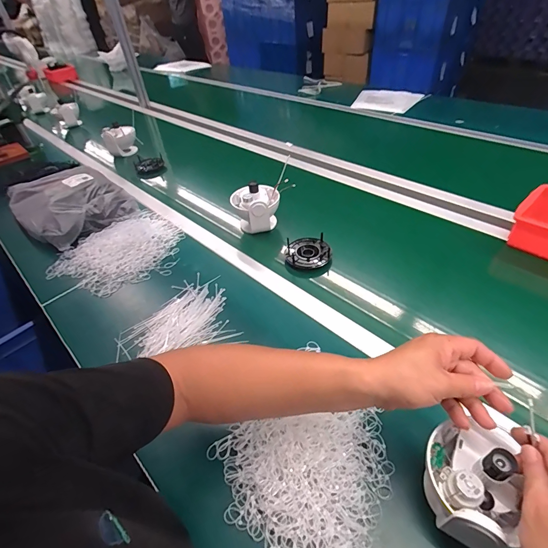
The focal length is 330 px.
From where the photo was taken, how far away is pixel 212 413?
0.37 m

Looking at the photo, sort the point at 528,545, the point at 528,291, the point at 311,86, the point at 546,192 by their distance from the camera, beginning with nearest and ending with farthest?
the point at 528,545 → the point at 546,192 → the point at 528,291 → the point at 311,86

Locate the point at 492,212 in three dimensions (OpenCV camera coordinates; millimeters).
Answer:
(573, -160, 868)

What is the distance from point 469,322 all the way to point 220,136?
1120 mm

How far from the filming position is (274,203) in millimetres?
783

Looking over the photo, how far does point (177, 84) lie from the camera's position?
2.16 meters

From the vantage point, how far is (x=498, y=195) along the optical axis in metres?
1.22

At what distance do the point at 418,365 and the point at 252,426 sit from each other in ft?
0.80

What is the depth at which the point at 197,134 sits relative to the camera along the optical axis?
139.5cm

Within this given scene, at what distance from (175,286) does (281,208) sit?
1.068ft

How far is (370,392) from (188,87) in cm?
236.1

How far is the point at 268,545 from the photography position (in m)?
0.37

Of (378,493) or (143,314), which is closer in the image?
(378,493)

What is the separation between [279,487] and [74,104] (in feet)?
5.61

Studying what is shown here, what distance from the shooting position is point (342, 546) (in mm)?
359

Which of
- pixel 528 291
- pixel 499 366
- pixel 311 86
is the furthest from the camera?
pixel 311 86

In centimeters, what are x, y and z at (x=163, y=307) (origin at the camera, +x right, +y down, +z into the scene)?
(-21.7, 6.5, 65.3)

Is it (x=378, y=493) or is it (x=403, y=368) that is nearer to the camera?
(x=403, y=368)

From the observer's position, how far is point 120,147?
1215mm

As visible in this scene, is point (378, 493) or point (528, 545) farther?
point (378, 493)

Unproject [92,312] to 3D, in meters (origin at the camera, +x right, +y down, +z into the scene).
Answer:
(-0.368, 0.079, 0.672)

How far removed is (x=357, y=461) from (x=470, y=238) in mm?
752

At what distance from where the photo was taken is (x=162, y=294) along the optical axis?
0.68m
